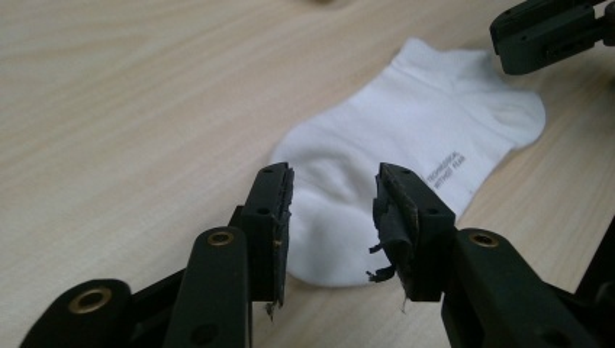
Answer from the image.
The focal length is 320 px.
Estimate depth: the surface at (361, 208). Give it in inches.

5.4 in.

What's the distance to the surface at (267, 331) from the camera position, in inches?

4.5 in.

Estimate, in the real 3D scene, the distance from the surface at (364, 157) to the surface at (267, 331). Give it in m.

0.084 m.

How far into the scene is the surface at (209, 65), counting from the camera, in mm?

171 mm.

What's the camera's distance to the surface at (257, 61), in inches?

7.0 in.

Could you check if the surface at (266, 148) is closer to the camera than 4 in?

No.

